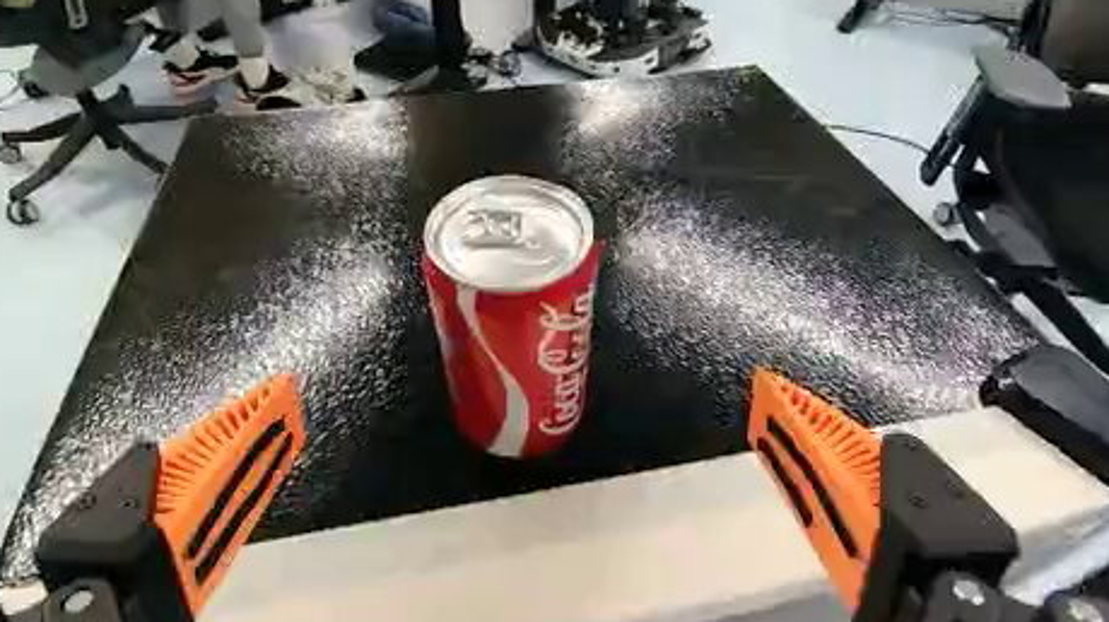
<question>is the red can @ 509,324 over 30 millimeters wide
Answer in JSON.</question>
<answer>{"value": true}</answer>
